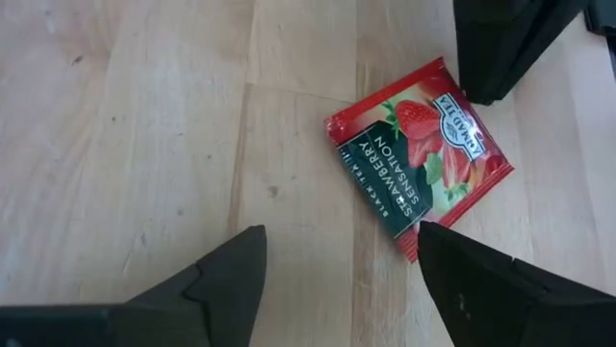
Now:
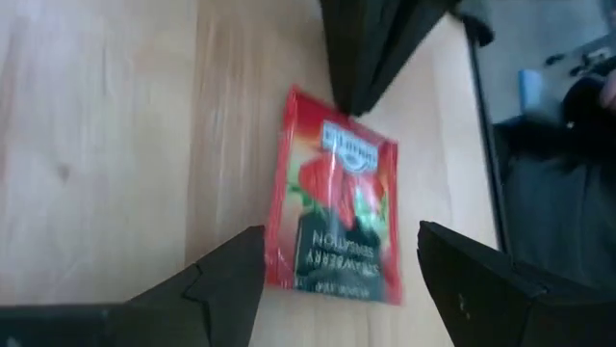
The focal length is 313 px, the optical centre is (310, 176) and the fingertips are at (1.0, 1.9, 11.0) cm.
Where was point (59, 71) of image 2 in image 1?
[269, 121]
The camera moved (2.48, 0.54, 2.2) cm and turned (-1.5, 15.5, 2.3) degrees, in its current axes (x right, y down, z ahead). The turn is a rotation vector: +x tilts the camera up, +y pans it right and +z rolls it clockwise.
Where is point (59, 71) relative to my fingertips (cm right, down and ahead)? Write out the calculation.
In image 1: (269, 121)
Lens distortion: small
Corrected for the turn = (269, 121) rotated by (1.5, -15.5, -2.3) degrees = (174, 111)
Disparity in x = 174 - 59 = 115 px
Pixels from centre = 174 - 310 = -136 px
Depth = (focal length × move right - pixels from centre × move ahead) / disparity = (313 × 2.48 - (-136) × 2.2) / 115 = (776.24 - (-299.2)) / 115 = 1075.44 / 115 = 9.4 cm
Right of the camera ≈ -7.7 cm
Down from the camera ≈ -3.2 cm
From the fingertips = (right, down, depth) - fingertips = (-7.7, -3.2, 9.4) - (1.0, 1.9, 11.0) = (-8.7, -5.1, -1.6) cm
If I closed now, would that point be between the fingertips? no
